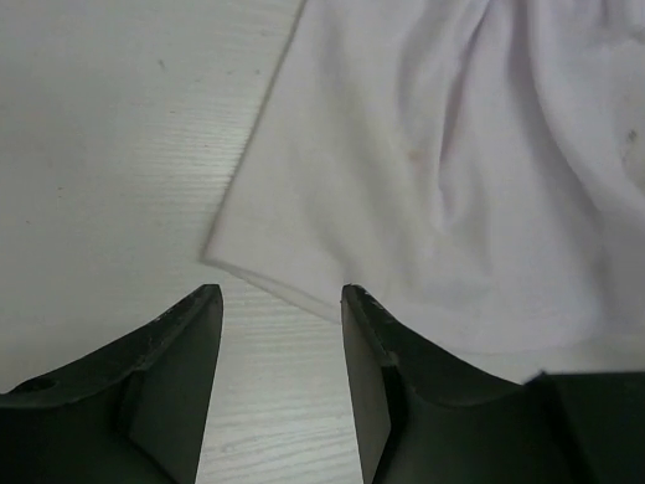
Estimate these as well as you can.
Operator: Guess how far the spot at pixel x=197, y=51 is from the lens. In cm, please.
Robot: About 21.6 cm
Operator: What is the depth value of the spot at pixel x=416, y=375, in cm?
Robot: About 7.9 cm
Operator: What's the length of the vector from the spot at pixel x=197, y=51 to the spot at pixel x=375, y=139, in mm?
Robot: About 97 mm
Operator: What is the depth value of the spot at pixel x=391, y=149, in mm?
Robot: About 255 mm
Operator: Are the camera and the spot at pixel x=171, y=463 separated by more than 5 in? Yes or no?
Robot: No
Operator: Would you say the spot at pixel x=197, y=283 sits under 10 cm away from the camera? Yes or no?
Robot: No
